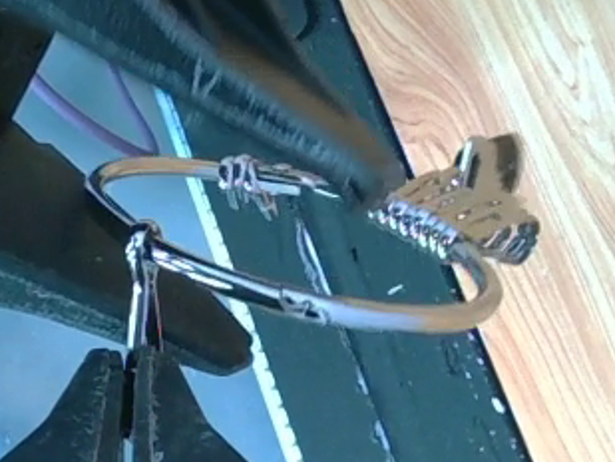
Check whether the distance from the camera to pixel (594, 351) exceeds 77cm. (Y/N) N.
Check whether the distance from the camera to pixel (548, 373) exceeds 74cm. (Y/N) N.
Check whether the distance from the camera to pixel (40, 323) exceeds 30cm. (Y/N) Y.
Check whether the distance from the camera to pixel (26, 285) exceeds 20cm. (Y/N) N.
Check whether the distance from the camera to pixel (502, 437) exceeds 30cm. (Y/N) Y.
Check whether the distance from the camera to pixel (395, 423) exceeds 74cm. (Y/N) N.
